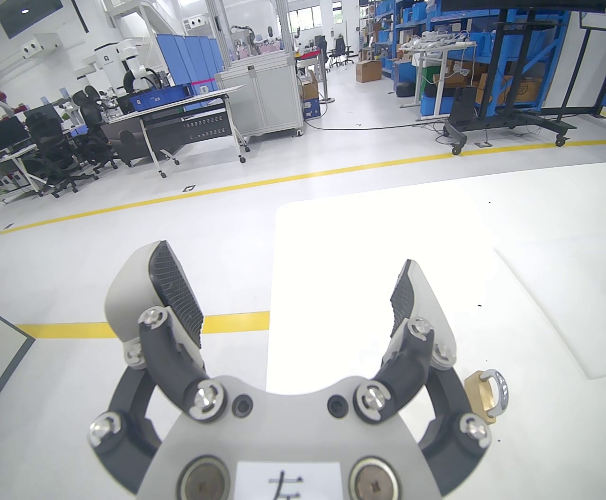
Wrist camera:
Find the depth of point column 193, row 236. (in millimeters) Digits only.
1886
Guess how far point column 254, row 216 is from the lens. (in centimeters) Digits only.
192.3
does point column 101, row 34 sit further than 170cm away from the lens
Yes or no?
Yes
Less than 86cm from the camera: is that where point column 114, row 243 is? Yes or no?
No
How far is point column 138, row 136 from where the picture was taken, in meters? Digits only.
3.401
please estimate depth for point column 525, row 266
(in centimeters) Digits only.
30.6
